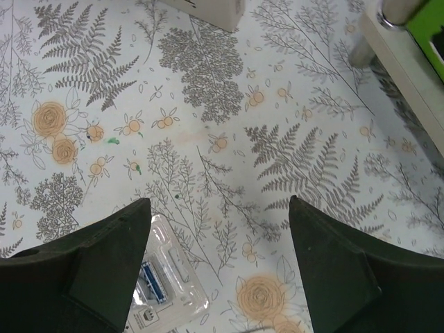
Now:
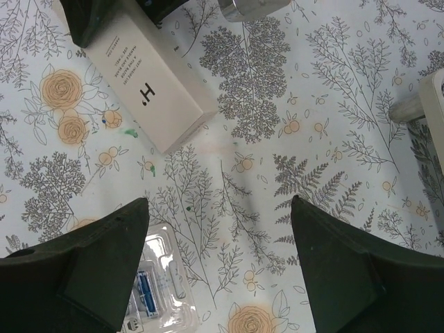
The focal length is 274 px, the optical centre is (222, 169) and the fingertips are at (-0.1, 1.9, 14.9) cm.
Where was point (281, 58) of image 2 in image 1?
[232, 40]
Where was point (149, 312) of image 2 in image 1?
[159, 299]
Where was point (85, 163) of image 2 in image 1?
[80, 177]
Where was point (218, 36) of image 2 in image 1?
[171, 37]
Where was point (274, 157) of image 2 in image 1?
[246, 131]
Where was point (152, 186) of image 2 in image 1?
[141, 183]
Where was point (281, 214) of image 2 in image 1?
[264, 182]
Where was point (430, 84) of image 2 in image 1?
[366, 18]
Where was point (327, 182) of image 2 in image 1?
[302, 141]
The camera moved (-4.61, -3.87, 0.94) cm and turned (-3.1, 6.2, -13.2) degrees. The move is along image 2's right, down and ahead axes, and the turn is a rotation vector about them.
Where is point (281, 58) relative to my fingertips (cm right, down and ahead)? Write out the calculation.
In image 1: (232, 40)
Lens distortion: small
With the camera's turn undone = (232, 40) rotated by (3.1, -6.2, 13.2) degrees = (234, 25)
Shift in x = 234 - 281 = -47 px
Pixels from centre = 234 - 222 = 12 px
Depth = (focal length * move right - pixels from centre * move ahead) / shift = (274 * (-4.61) - 12 * 0.94) / (-47) = (-1263.14 - 11.28) / (-47) = -1274.42 / (-47) = 27.1 cm
Right of the camera = (x - centre x) * depth / focal length = (281 - 222) * 27.1 / 274 = 5.8 cm
Down from the camera = (y - centre y) * depth / focal length = (58 - 169) * 27.1 / 274 = -11.0 cm
From the fingertips = (right, down, depth) - fingertips = (5.8, -11.0, 27.1) - (-0.1, 1.9, 14.9) = (5.9, -12.9, 12.2) cm
If I closed now, would that point be between the fingertips? no
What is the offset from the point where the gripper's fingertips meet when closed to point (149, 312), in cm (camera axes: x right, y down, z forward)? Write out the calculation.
In image 1: (159, 299)
Lens distortion: small
With the camera's turn undone = (159, 299) rotated by (3.1, -6.2, 13.2) degrees = (102, 264)
Shift in y = 264 - 312 = -48 px
Pixels from centre = 264 - 169 = 95 px
Depth = (focal length * move down - pixels from centre * move ahead) / shift = (274 * (-3.87) - 95 * 0.94) / (-48) = (-1060.38 - 89.3) / (-48) = -1149.68 / (-48) = 24.0 cm
Right of the camera ≈ -6.5 cm
Down from the camera ≈ 12.7 cm
From the fingertips = (right, down, depth) - fingertips = (-6.5, 12.7, 24.0) - (-0.1, 1.9, 14.9) = (-6.4, 10.8, 9.1) cm
If I closed now, would that point be between the fingertips? no
